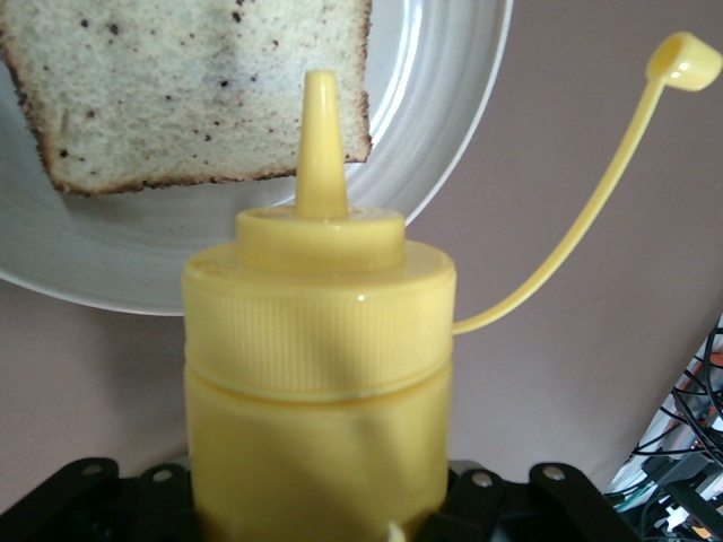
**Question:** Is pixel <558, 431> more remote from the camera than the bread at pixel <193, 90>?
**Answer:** yep

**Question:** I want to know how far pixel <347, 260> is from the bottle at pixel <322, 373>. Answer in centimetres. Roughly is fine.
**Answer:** approx 2 cm

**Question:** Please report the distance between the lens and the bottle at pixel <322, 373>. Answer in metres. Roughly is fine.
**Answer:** 0.08 m.

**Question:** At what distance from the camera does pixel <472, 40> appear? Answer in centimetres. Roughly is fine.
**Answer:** I'd say 16 cm.

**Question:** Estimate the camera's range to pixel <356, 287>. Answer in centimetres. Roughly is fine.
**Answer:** Maybe 7 cm.

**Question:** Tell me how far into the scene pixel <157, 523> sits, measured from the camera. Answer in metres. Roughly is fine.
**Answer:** Around 0.09 m.

